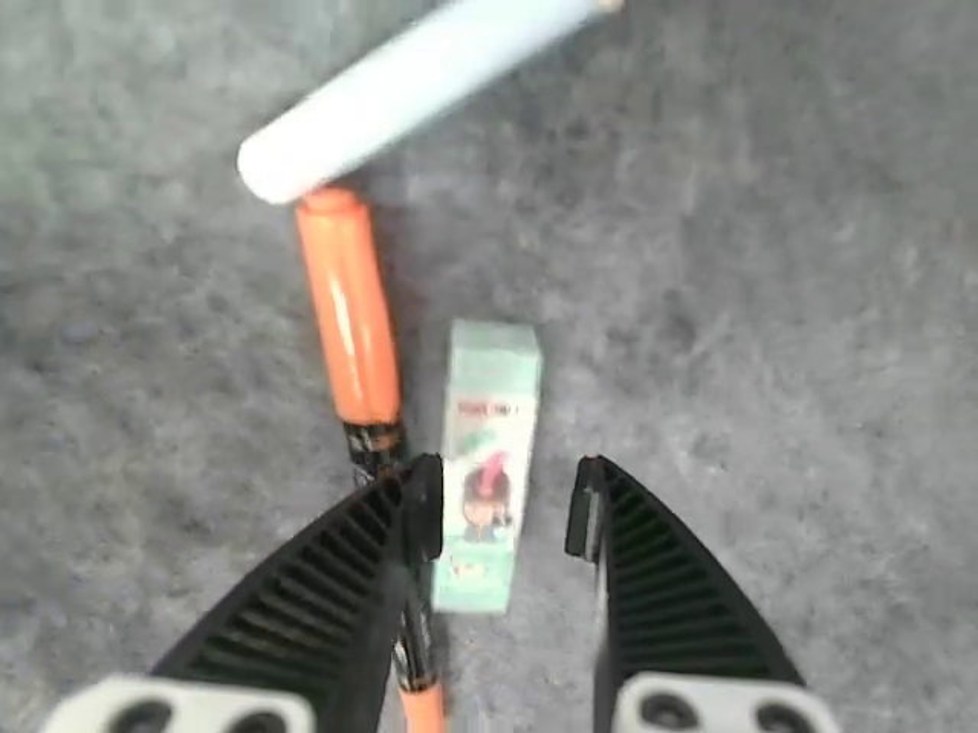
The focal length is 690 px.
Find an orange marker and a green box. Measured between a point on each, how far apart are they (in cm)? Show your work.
Orange marker: pixel (347, 322), depth ≈ 12.6 cm
Green box: pixel (492, 403), depth ≈ 12.8 cm
Difference across the image ≈ 3.0 cm
Depth difference = 12.8 - 12.6 = 0.2 cm
Total distance = √(difference across the image² + depth difference²) = √(3.0² + 0.2²) = 3.0 cm
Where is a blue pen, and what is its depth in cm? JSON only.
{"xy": [413, 83], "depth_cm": 11.3}
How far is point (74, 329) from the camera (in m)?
0.14
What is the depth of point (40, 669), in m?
0.18
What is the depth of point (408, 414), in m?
0.15
